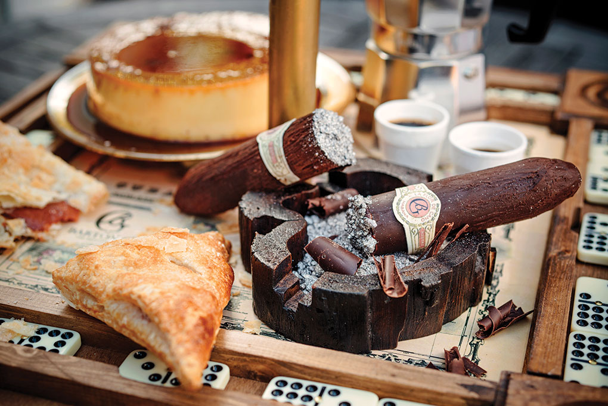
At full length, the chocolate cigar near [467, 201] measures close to 13.1 centimetres.
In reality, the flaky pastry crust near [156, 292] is 8.3 centimetres wide.
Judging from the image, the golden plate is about 21.5 centimetres long.
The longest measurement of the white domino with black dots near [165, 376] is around 5.5 centimetres.
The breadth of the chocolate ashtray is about 12.7 centimetres.
